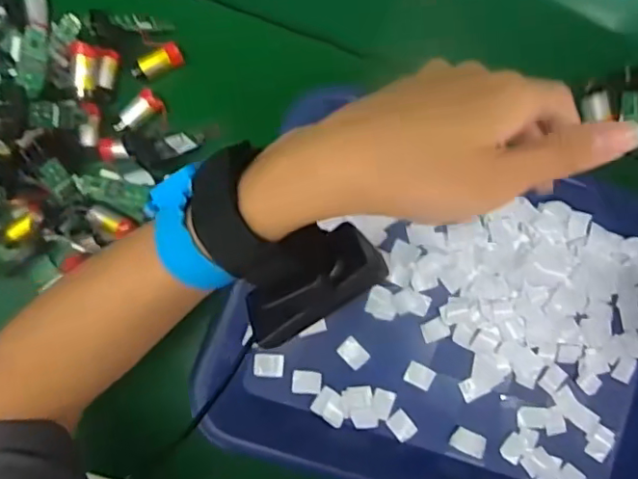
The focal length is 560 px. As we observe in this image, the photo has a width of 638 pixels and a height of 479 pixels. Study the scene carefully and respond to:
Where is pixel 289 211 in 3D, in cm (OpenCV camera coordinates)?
(-1.2, -1.1, 22.9)

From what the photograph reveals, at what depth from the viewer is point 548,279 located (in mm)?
394

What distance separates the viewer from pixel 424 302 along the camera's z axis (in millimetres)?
400

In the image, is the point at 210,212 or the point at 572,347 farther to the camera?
the point at 572,347

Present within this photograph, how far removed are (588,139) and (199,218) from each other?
0.548ft

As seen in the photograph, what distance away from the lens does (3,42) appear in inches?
14.56

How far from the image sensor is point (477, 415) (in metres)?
0.40

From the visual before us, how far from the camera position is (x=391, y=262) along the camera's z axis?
40.1cm

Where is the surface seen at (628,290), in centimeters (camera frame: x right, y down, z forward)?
(23.7, 3.9, 40.4)

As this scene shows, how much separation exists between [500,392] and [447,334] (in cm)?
5.8

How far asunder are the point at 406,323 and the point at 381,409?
6.4cm

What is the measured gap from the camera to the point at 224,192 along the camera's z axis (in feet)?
0.78

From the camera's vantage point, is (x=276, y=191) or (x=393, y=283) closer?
(x=276, y=191)

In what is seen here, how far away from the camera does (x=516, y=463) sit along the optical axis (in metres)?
0.40

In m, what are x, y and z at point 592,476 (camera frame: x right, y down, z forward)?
(0.202, 0.175, 0.394)

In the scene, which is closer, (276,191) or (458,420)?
(276,191)

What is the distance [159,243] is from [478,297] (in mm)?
241

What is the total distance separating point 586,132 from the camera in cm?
22.5

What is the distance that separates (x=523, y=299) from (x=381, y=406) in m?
0.13

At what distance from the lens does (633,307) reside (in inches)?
15.85

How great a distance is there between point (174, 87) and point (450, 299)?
259 millimetres
